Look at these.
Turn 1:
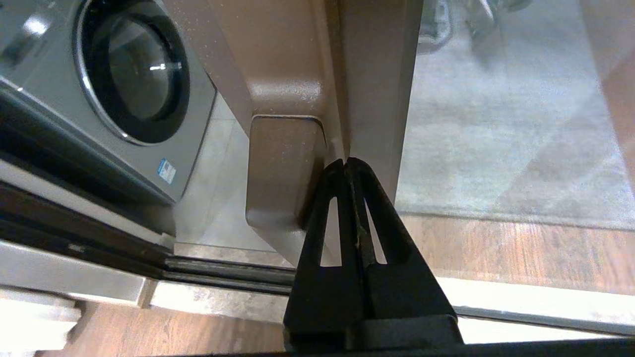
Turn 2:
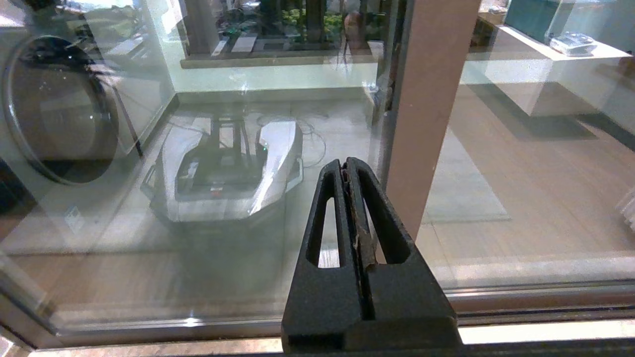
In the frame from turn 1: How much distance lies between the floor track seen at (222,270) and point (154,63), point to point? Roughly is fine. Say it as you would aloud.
Eighty-one centimetres
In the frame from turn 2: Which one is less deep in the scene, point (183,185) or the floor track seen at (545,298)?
Point (183,185)
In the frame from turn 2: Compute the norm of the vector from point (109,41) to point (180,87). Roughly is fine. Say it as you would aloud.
Ten centimetres
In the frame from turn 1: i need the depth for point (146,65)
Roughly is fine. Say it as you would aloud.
One hundred fourteen centimetres
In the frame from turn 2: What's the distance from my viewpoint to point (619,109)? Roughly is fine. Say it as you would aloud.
Fifty-four centimetres
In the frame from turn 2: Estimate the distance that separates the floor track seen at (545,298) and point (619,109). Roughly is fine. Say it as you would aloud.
Seventy-two centimetres
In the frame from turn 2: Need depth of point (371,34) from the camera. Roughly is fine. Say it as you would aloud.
Forty-four centimetres
